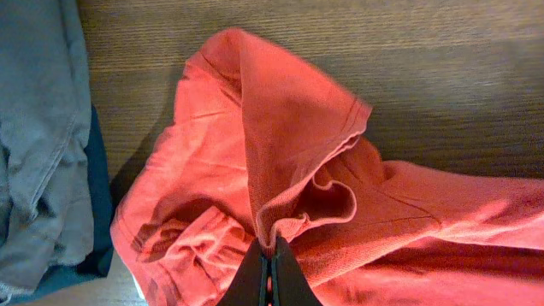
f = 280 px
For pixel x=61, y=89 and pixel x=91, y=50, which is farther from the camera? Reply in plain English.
That would be pixel x=91, y=50.
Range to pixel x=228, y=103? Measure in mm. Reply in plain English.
233 millimetres.
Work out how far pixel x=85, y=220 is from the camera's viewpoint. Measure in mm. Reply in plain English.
Looks like 228 millimetres.
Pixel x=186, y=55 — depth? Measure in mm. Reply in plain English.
I'd estimate 249 millimetres.
